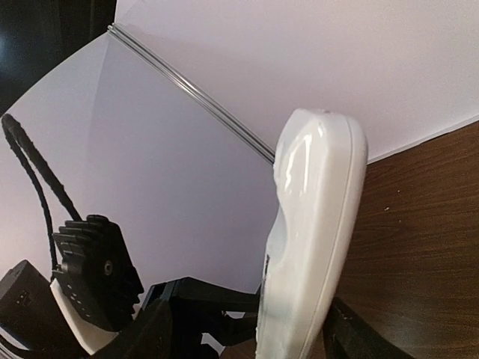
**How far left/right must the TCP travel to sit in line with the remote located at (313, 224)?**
1.7 cm right, roughly.

